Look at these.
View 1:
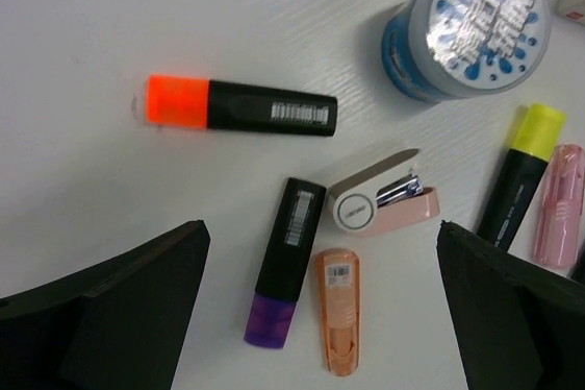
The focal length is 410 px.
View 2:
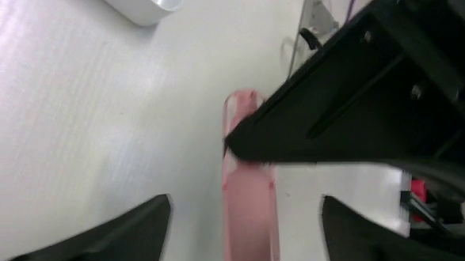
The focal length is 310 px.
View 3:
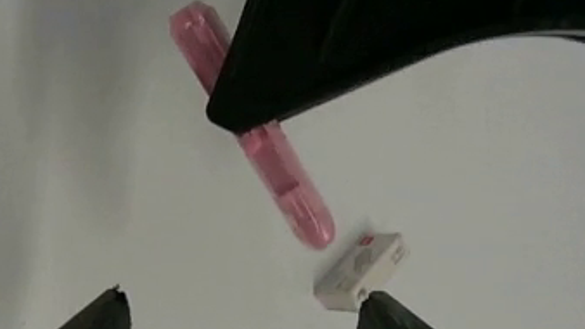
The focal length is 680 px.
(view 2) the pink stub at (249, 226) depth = 12.7 centimeters.
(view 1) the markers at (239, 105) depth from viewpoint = 22.4 centimeters.
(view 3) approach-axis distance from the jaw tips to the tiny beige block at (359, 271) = 14.8 centimeters.
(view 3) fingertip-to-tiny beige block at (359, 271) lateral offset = Right 6.3 centimeters.
